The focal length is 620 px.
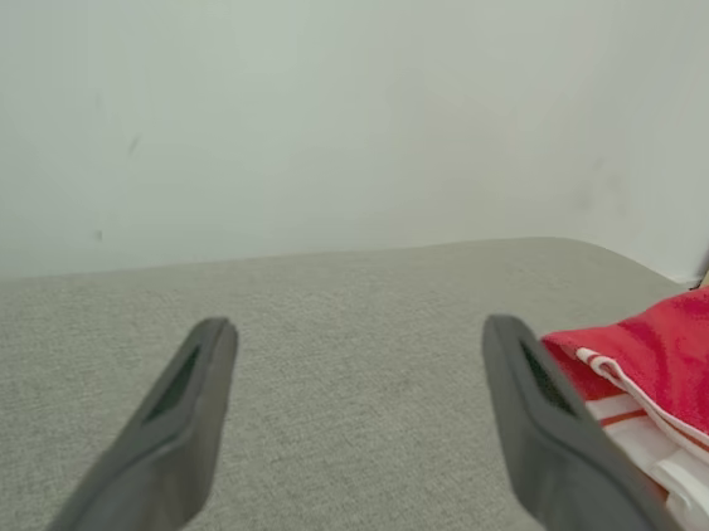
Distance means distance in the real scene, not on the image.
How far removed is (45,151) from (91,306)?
26.5cm

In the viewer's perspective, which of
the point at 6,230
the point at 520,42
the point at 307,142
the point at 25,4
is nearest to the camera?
the point at 25,4

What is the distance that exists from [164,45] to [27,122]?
0.138 metres

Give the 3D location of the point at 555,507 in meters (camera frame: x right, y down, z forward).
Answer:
(0.024, 0.029, 0.075)

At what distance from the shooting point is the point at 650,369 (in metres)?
0.283

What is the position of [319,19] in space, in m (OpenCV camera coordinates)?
(-0.037, -0.255, 0.636)

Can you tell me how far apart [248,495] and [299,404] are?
64mm

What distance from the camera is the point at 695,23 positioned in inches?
39.19

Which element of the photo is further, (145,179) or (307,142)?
(307,142)

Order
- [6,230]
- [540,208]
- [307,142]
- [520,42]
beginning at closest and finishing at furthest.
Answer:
[6,230] → [307,142] → [520,42] → [540,208]

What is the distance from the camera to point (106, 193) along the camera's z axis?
1.944 ft

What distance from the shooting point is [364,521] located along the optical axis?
23.9 centimetres

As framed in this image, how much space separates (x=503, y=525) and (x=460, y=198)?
2.187ft

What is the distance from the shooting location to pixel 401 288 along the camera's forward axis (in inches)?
17.58

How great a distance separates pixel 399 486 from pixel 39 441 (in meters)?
0.143

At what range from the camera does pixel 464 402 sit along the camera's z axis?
0.327m

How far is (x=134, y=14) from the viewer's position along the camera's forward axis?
532 mm

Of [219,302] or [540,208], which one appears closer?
[219,302]

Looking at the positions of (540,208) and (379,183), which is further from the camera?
(540,208)

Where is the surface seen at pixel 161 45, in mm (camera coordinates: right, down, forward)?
(-176, -201, 558)

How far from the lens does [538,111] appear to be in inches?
34.97

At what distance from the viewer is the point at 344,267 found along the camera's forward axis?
0.462m

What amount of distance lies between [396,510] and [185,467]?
188 mm
